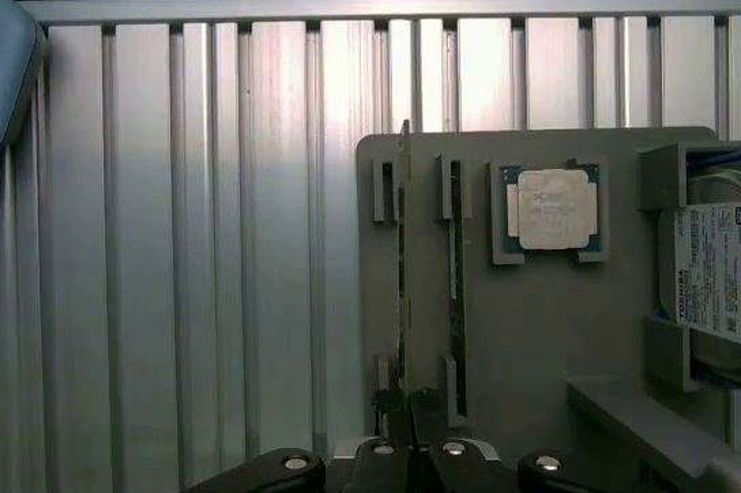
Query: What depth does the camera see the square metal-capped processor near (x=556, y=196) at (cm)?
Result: 29.0 cm
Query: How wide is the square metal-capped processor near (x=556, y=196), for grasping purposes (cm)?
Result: 4.4 cm
